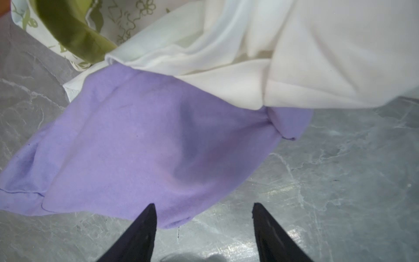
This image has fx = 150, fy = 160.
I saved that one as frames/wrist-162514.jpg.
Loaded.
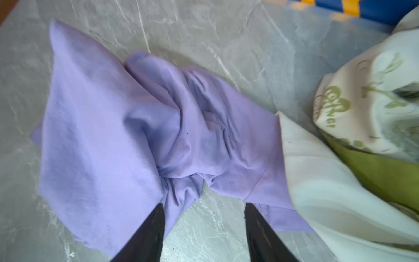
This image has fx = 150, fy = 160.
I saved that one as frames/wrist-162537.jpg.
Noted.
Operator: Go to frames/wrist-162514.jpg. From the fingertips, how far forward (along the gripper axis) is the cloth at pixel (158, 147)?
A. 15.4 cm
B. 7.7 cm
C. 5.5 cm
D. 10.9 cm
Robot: C. 5.5 cm
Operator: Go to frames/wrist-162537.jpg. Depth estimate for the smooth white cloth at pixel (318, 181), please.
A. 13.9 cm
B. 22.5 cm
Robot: A. 13.9 cm
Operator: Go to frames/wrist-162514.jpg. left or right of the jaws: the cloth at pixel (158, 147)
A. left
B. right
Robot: A. left
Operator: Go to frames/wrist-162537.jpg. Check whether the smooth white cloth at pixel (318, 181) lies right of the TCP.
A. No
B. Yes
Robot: B. Yes
